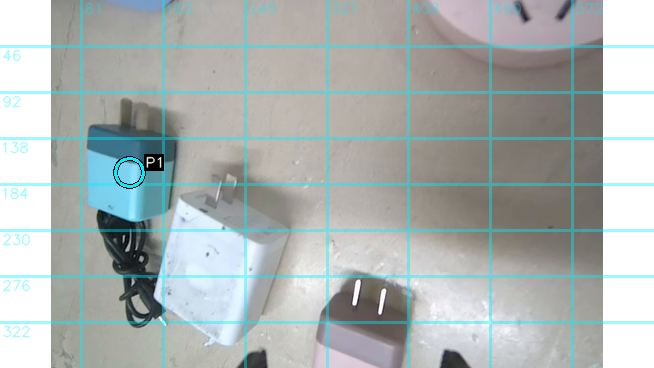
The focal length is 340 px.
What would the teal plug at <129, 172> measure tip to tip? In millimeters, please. 68
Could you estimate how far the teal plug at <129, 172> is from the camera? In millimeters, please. 186
